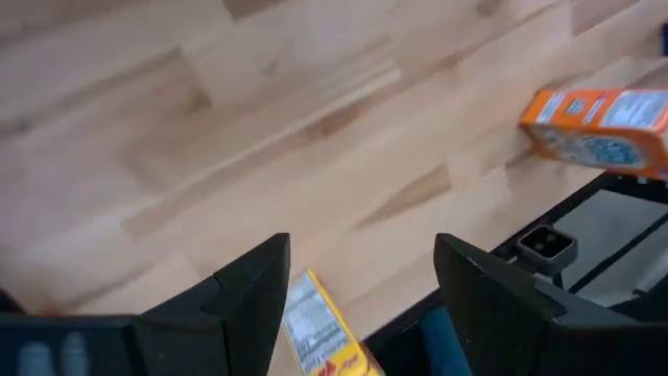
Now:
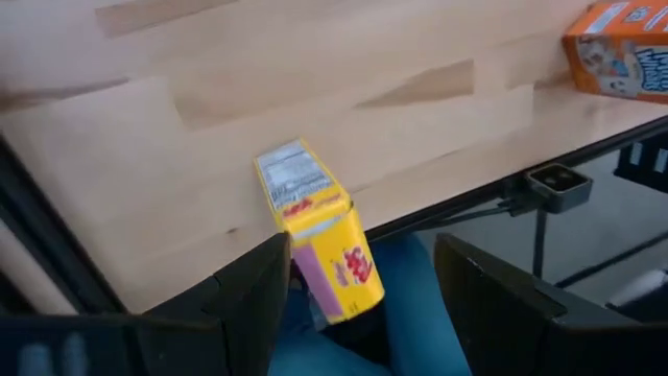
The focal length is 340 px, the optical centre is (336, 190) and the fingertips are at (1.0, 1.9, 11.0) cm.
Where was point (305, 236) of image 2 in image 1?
out of view
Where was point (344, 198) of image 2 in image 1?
[362, 362]
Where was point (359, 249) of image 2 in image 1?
out of view
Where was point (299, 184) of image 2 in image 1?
[319, 340]
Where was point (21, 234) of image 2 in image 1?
out of view
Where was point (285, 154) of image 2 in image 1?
[299, 293]
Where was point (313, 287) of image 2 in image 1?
out of view
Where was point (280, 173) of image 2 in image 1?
[299, 324]
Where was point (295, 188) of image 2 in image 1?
[317, 346]
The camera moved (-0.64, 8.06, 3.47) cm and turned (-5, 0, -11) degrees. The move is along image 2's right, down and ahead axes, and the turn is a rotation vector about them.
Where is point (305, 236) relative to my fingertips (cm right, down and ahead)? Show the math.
Same point in image 1: out of view, so can't triangulate
Depth by eye ≈ 16.9 cm
Right of the camera = (x − centre x) × depth ÷ focal length = (305 − 336) × 16.9 ÷ 340 = -1.5 cm
Down from the camera = (y − centre y) × depth ÷ focal length = (236 − 190) × 16.9 ÷ 340 = 2.3 cm
From the fingertips = (right, down, depth) − fingertips = (-1.5, 2.3, 16.9) − (1.0, 1.9, 11.0) = (-2.5, 0.4, 5.9) cm
Would the fingertips close on that exact spot? no
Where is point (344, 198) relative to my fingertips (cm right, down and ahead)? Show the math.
Same point in image 1: (362, 362)
Lens distortion: small
Without the rotation = (362, 362) rotated by (5, 0, 11) degrees = (332, 328)
Parallax in y = 328 − 198 = 130 px
Pixels from centre = 328 − 190 = 138 px
Depth = (focal length × move down − pixels from centre × move ahead) ÷ parallax = (340 × 8.06 − 138 × 3.47) ÷ 130 = (2740.4 − 478.86) ÷ 130 = 2261.54 ÷ 130 = 17.4 cm
Right of the camera = (x − centre x) × depth ÷ focal length = (344 − 336) × 17.4 ÷ 340 = 0.4 cm
Down from the camera = (y − centre y) × depth ÷ focal length = (198 − 190) × 17.4 ÷ 340 = 0.4 cm
From the fingertips = (right, down, depth) − fingertips = (0.4, 0.4, 17.4) − (1.0, 1.9, 11.0) = (-0.6, -1.5, 6.4) cm
Would the fingertips close on that exact spot? no
